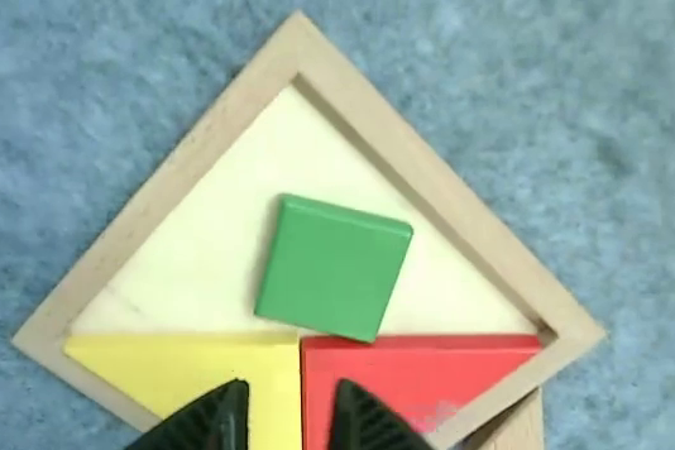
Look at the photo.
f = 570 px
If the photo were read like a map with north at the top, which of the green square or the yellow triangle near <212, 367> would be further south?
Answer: the yellow triangle
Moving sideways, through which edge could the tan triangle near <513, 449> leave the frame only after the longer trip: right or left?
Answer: left
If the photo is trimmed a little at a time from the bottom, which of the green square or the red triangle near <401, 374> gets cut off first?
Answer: the red triangle
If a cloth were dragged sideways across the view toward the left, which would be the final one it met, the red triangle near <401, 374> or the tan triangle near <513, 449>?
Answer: the red triangle
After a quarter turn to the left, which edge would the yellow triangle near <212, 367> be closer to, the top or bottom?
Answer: bottom
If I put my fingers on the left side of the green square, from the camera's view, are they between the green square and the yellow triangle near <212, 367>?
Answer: yes
